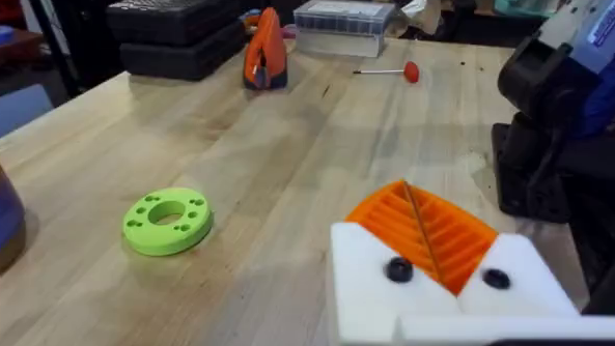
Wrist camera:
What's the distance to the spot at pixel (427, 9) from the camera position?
Close to 62.1 inches.
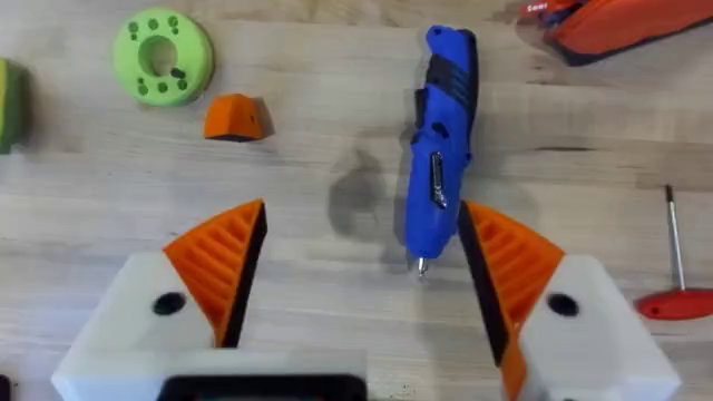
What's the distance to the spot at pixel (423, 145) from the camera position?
Close to 13.8 inches.
